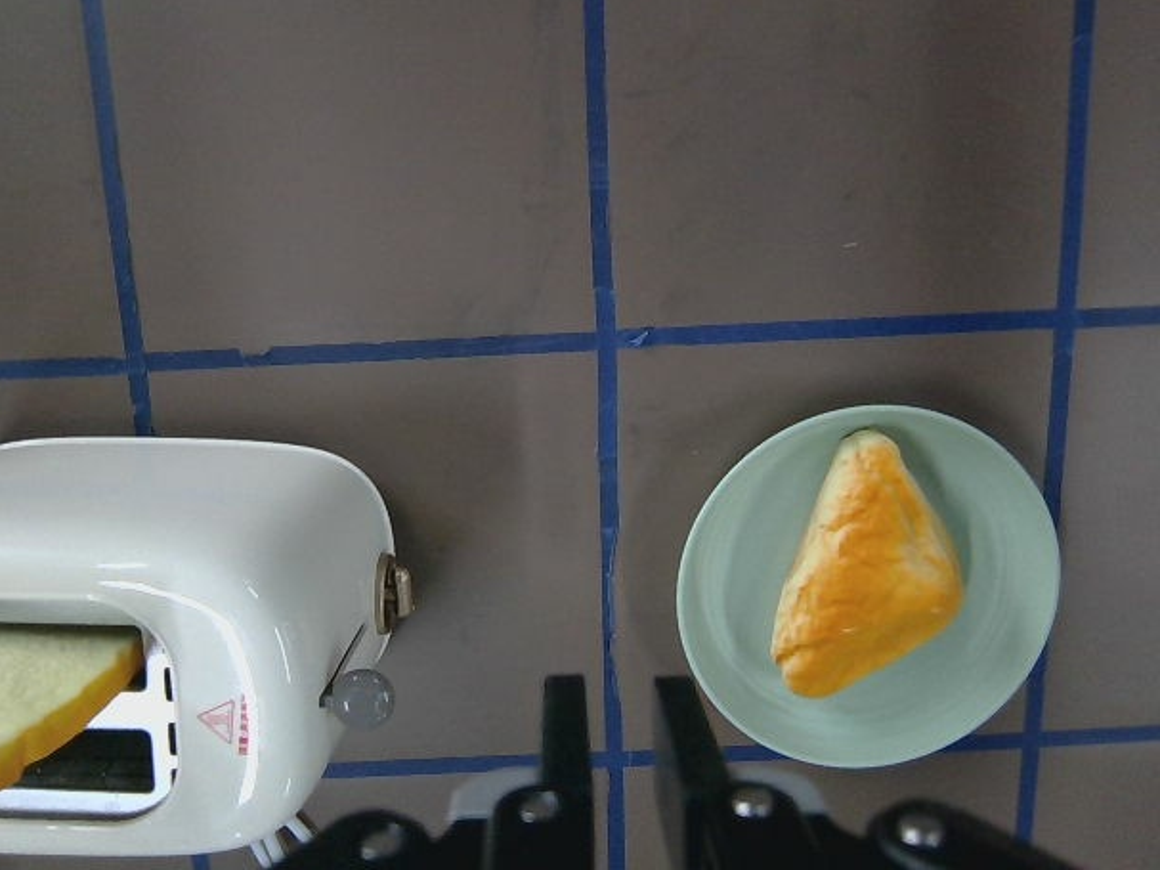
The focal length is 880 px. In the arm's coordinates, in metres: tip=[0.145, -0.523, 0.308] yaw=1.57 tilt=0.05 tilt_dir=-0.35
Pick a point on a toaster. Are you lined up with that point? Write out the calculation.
Toaster: at (167, 526)
Going straight down, the gripper lands at: (586, 441)
Gap right in the picture ≈ -0.158 m
Gap up in the picture ≈ -0.004 m
Picture right, in the arm's axes = (cos(yaw), sin(yaw)) = (cos(1.57), sin(1.57)) = (0.001, 1.000)
Picture up, in the arm's axes = (-sin(yaw), cos(yaw)) = (-1.000, 0.001)
Move = gap right × picture right + gap up × picture up = -0.158 × (0.001, 1.000) + (-0.004) × (-1.000, 0.001) = (0.004, -0.158) m
Goal = tip + move = (0.145, -0.523) + (0.004, -0.158) = (0.149, -0.681) m
Length of the move = √(0.004² + (-0.158)²) = 0.158 m
Lined up (within 0.02 m)? 0.158 ≥ 0.02, so no
